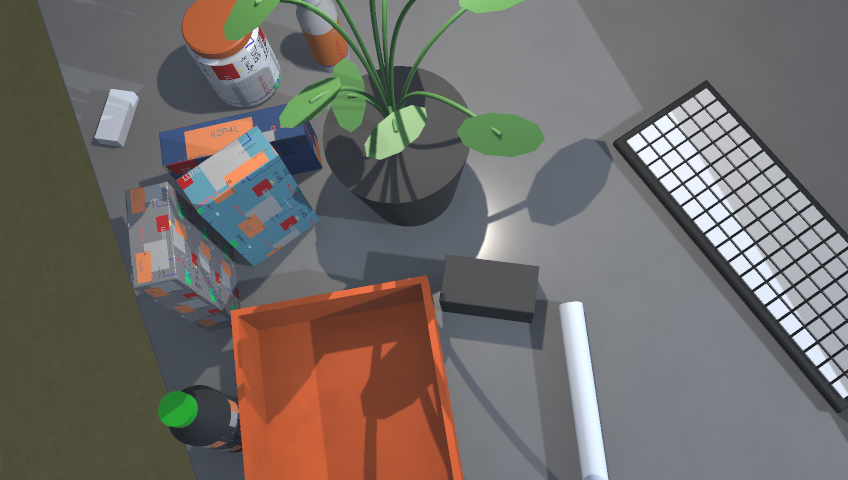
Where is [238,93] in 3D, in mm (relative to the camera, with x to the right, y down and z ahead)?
(-213, -168, 919)

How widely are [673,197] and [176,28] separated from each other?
634mm

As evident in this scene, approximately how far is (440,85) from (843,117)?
1.509 feet

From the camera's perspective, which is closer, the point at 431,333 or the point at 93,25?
the point at 431,333

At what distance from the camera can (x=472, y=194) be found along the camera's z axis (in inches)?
35.36

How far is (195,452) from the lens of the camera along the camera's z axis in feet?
2.742

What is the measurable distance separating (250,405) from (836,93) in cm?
72.2

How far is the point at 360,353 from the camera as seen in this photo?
850mm

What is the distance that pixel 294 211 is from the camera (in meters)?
0.845

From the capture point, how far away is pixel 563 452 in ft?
2.639

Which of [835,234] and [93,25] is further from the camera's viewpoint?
[93,25]

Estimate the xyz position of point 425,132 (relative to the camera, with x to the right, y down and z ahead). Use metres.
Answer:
(0.001, -0.105, 0.780)

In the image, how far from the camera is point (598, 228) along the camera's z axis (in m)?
0.873

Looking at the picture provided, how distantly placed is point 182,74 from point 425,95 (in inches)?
18.37

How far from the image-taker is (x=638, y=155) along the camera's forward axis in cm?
87.8

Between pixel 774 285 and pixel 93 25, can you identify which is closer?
pixel 774 285

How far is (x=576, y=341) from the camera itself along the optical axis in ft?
2.664

